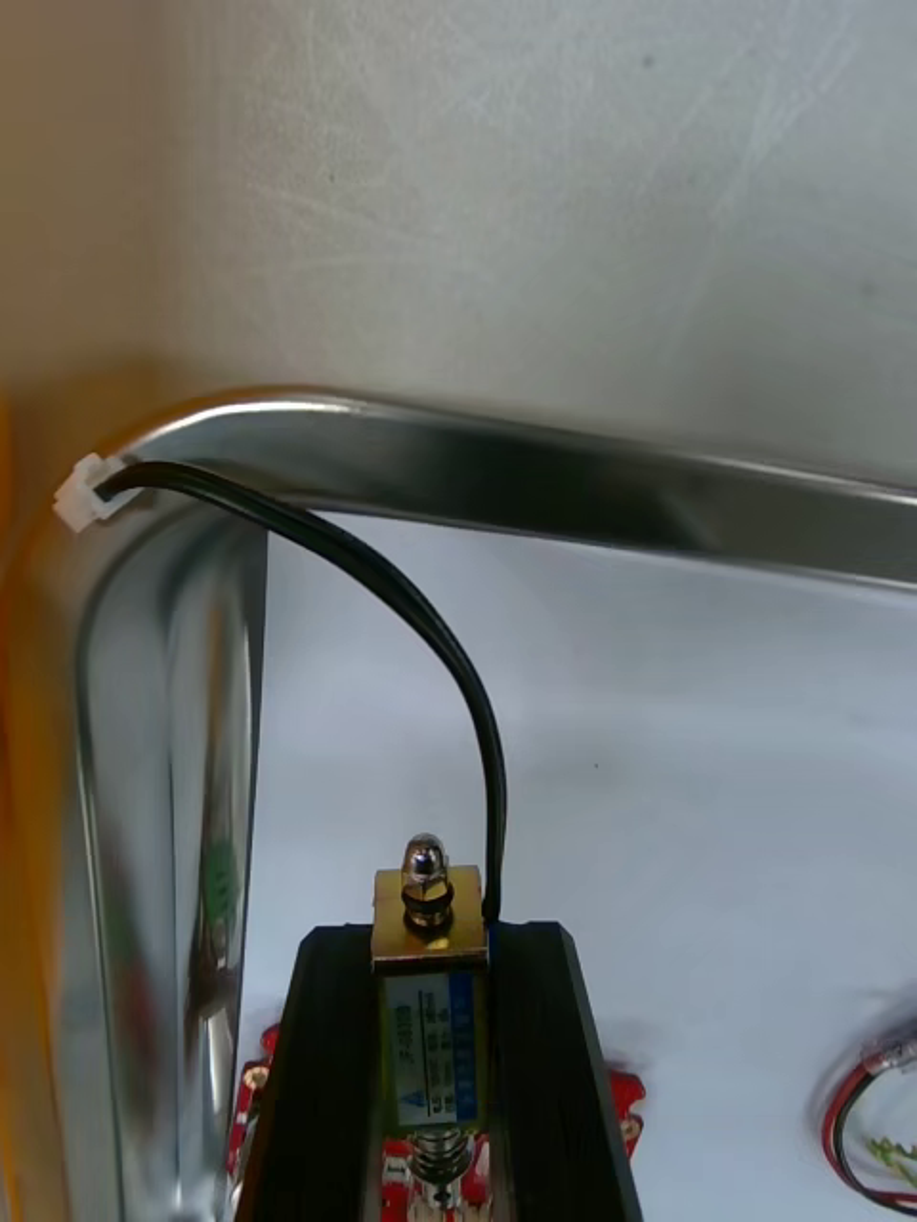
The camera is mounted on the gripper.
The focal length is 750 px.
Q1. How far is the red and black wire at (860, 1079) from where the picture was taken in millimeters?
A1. 169

